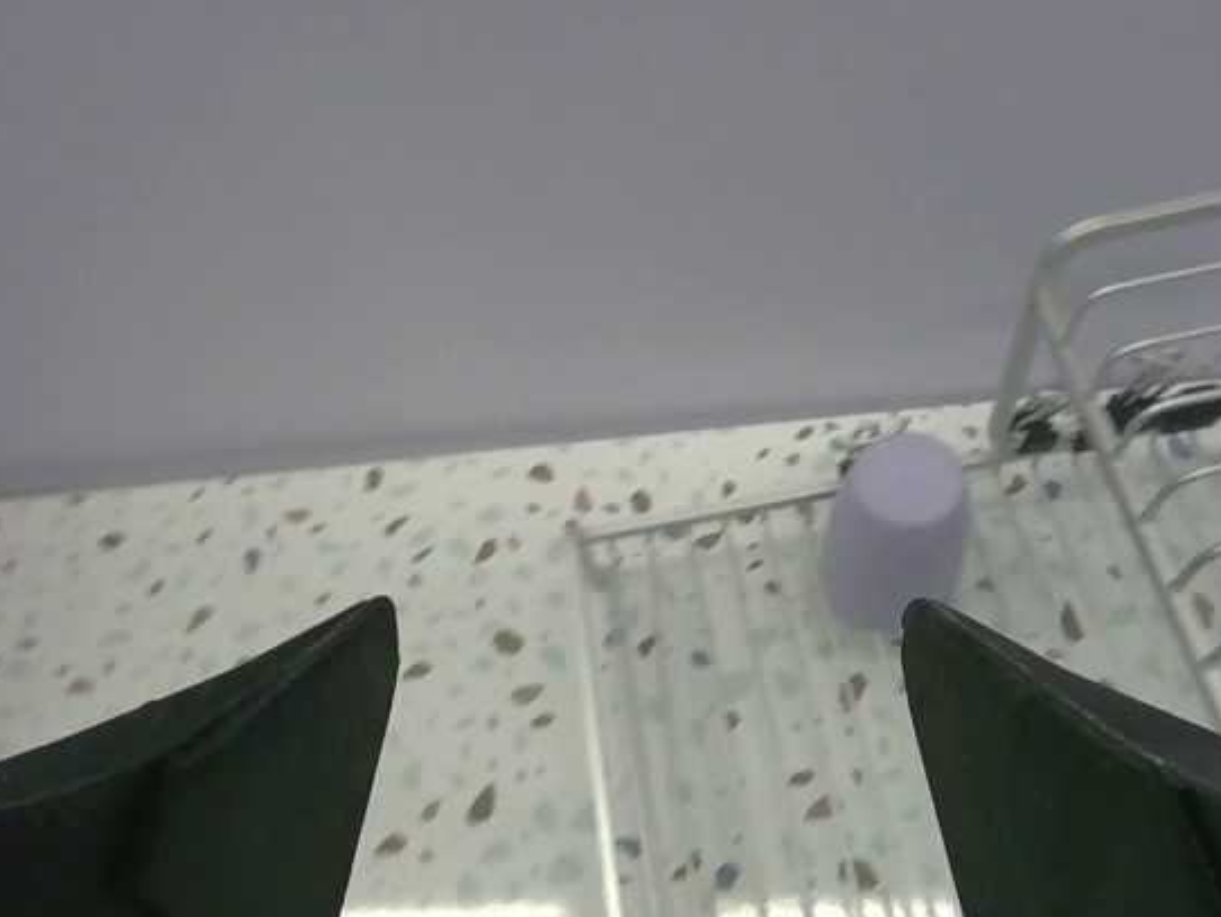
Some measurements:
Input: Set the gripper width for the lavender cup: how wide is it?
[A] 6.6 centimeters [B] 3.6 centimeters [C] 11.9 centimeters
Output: [A] 6.6 centimeters
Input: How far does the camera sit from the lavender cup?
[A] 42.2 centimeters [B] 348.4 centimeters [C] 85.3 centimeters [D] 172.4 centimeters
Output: [A] 42.2 centimeters
